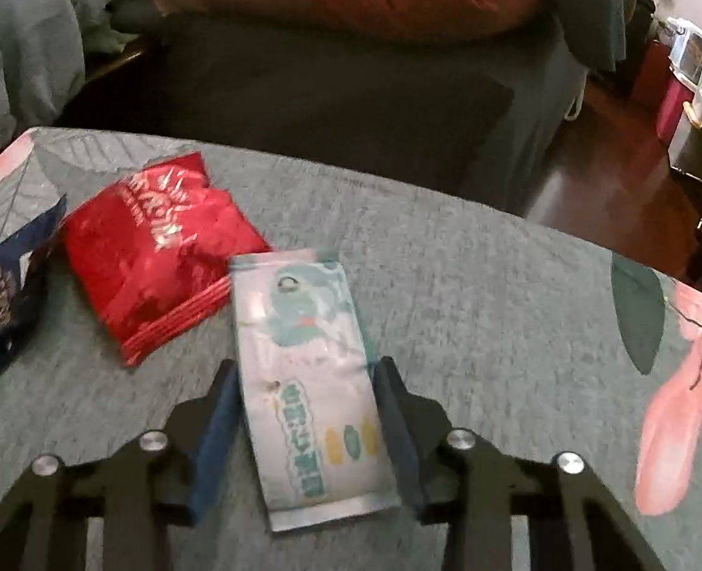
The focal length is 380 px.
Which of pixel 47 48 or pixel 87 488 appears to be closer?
pixel 87 488

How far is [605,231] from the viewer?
1001 mm

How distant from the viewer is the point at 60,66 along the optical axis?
1.106ft

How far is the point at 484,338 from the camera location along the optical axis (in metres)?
0.143

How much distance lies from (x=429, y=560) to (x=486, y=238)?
0.139 m

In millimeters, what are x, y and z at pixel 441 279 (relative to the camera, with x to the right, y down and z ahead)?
(38, -3, 157)

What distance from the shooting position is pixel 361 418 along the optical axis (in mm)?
110

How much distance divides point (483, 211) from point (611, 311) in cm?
8.5

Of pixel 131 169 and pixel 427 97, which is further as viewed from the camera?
pixel 427 97

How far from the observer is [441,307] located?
149mm

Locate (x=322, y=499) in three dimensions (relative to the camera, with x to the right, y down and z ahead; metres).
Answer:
(-0.007, 0.063, 0.099)

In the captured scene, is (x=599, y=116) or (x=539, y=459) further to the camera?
(x=599, y=116)

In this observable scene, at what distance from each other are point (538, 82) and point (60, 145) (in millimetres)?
430

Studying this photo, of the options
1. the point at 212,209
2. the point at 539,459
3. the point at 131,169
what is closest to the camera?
the point at 539,459

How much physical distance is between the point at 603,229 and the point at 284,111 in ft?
3.485

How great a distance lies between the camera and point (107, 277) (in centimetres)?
12.2

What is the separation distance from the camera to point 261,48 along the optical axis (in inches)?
15.34

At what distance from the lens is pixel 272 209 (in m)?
0.172

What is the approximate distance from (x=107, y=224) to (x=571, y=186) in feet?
4.354

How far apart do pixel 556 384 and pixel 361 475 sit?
8.6cm

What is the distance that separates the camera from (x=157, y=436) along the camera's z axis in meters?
0.073

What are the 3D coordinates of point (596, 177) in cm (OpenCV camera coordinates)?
(92.9, -38.6, 115.7)

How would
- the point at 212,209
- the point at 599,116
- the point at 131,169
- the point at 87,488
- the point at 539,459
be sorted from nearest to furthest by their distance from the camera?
the point at 87,488 → the point at 539,459 → the point at 212,209 → the point at 131,169 → the point at 599,116
